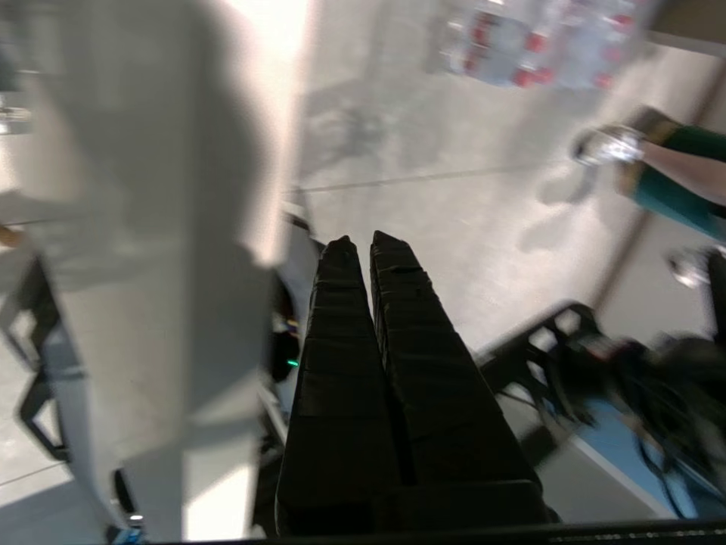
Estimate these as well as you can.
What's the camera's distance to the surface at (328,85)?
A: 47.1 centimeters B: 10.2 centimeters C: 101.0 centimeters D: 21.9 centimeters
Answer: C
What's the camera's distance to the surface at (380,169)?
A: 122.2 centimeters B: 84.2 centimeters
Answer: A
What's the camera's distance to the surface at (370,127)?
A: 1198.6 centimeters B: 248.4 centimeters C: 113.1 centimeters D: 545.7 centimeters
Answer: C
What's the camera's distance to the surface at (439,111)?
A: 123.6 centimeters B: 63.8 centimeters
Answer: A
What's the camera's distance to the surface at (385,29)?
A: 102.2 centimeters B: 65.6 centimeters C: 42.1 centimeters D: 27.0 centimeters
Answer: A
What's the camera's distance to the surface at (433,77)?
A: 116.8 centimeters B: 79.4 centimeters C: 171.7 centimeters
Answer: A
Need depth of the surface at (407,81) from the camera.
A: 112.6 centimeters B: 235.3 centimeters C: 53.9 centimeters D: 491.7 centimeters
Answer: A
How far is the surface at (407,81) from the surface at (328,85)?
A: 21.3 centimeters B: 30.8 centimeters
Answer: A
